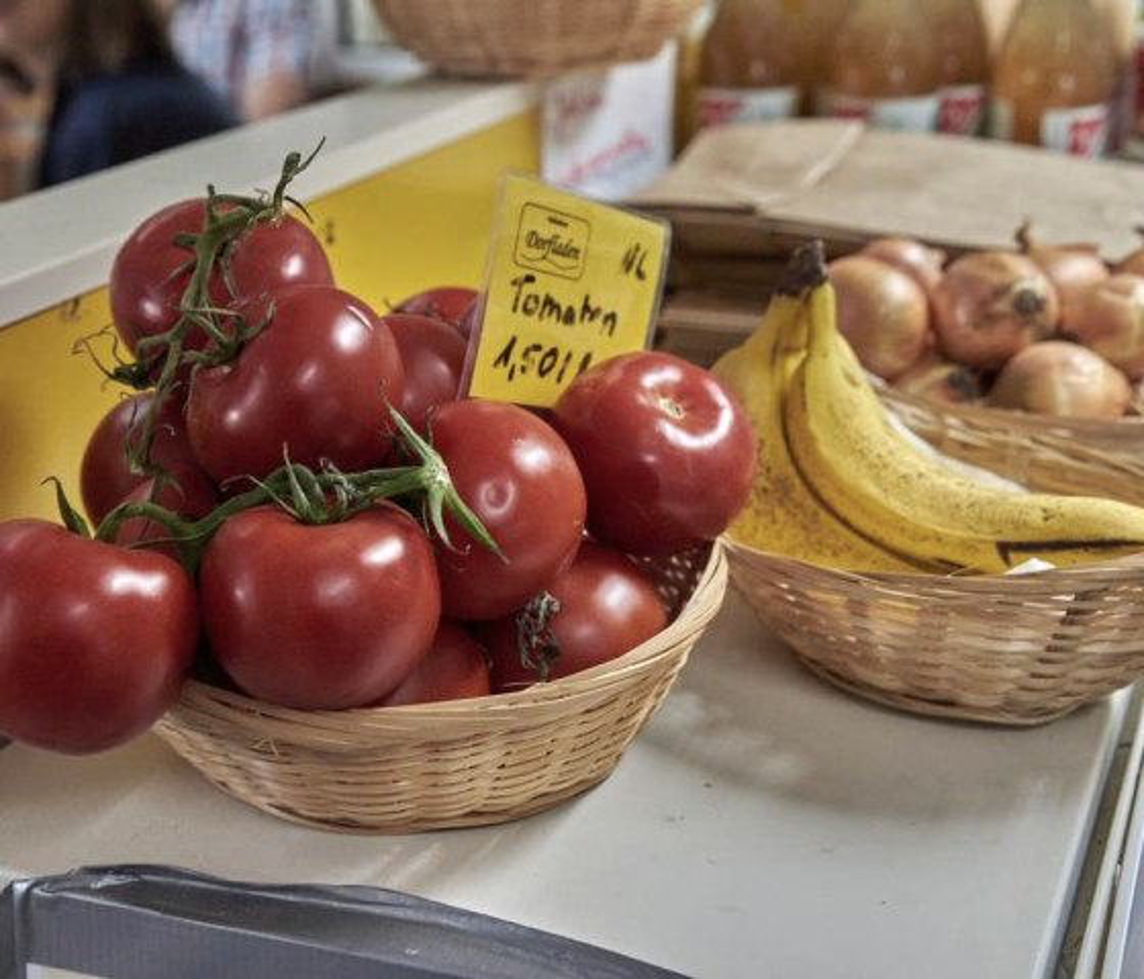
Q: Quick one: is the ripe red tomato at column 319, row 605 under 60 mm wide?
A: No.
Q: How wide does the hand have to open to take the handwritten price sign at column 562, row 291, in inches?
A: Just about 3 in.
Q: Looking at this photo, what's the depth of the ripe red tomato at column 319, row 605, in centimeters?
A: About 81 cm from the camera.
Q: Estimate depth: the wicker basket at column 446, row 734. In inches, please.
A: Looks like 33 in.
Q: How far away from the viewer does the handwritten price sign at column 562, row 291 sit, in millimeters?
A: Close to 976 mm.
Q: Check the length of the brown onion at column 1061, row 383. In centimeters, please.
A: close to 7 cm
